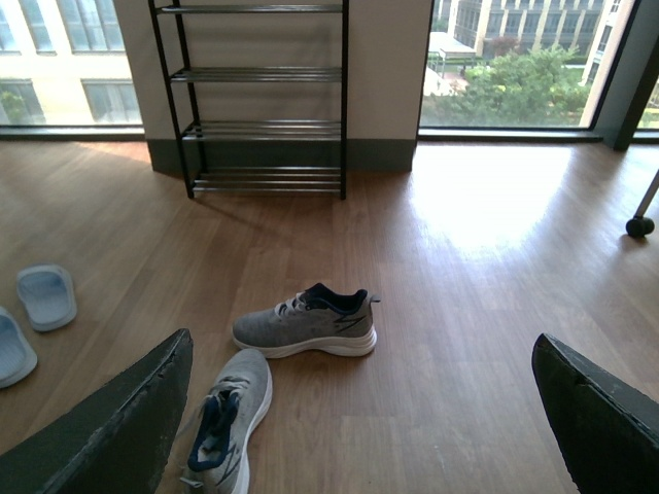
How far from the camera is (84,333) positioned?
0.799 meters

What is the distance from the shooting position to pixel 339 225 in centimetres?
116.7

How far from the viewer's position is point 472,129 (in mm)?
1827

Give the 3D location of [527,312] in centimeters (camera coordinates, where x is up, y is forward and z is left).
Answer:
(-12.7, 85.6, -41.5)

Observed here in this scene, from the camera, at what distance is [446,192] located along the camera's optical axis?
4.455ft

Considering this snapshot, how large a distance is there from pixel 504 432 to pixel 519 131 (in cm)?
154.7

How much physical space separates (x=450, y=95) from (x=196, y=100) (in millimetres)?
1081

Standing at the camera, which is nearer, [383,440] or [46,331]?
[383,440]

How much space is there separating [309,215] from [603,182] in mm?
1053

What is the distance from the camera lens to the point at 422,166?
156.6 centimetres

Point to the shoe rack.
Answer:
[263, 98]

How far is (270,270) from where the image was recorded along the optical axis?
0.982 meters

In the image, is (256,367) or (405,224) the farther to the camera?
(405,224)

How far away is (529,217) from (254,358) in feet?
3.095

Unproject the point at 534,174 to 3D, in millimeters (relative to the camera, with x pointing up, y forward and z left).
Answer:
(284, 1490, -750)

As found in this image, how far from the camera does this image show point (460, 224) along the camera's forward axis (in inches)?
46.20

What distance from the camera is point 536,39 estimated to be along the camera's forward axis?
166.0 cm

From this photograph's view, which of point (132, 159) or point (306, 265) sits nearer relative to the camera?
point (306, 265)
